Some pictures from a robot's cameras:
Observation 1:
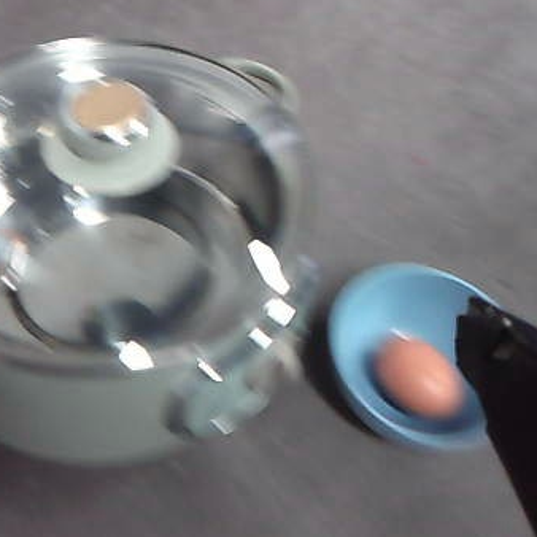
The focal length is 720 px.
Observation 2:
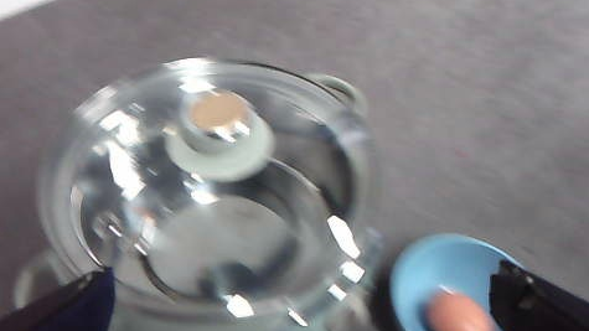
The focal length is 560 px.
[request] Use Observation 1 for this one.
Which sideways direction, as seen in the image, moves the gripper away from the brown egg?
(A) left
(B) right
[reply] A
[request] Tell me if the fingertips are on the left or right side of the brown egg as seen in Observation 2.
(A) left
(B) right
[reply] A
